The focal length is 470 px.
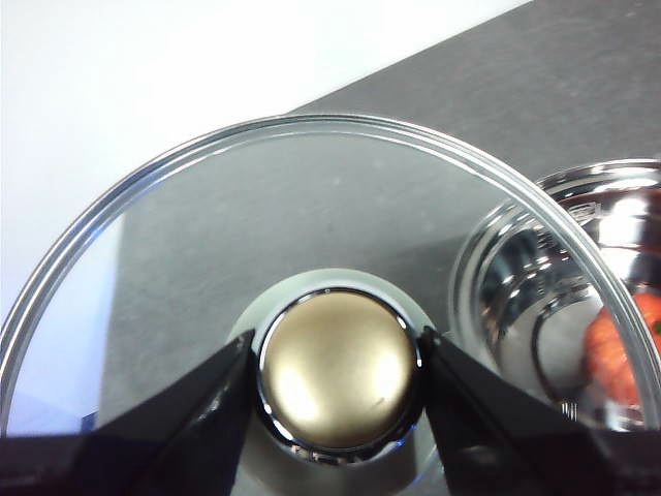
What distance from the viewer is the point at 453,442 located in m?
0.099

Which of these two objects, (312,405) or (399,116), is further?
(399,116)

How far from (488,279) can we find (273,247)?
34.2 cm

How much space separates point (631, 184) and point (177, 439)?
39.0 centimetres

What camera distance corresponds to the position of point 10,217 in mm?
822

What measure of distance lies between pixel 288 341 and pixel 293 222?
1.802ft

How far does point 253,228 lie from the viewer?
677 mm

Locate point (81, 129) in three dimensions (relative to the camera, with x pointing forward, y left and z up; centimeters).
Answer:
(74.0, 40.4, 18.7)

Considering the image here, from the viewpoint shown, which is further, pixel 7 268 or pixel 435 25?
pixel 7 268

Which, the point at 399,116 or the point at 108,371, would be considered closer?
the point at 108,371

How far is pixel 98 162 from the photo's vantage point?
794 mm

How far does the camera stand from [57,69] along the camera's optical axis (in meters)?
0.658

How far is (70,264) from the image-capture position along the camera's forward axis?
0.158 metres

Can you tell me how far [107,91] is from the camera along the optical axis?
705mm

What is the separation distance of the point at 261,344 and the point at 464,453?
51mm

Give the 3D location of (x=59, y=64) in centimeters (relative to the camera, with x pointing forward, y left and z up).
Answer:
(65.3, 38.7, 25.6)

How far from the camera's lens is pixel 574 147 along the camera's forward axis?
56.0 cm

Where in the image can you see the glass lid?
(310, 216)
